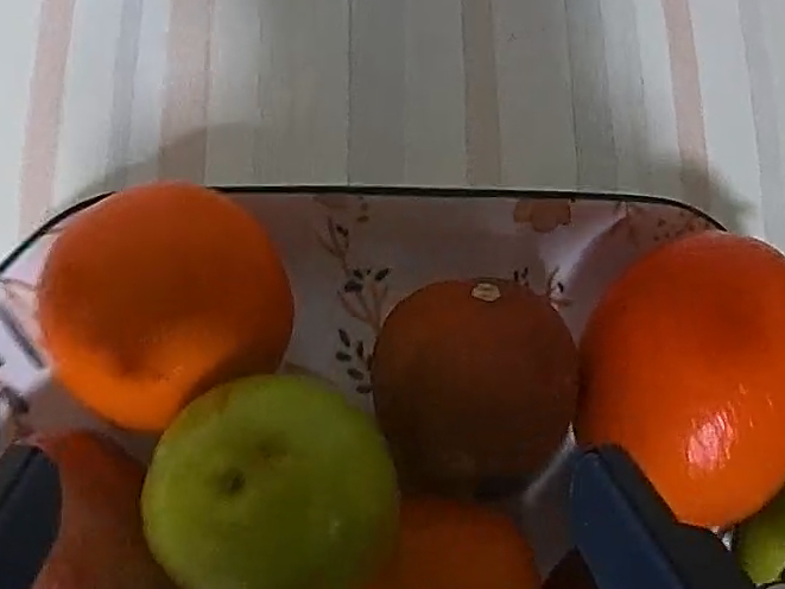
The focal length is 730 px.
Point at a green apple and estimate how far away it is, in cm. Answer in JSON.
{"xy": [270, 495], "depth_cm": 12.7}
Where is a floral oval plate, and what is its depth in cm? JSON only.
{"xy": [355, 249], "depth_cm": 20.5}
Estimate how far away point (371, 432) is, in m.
0.141
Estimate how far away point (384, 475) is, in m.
0.140
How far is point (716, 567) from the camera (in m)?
0.077
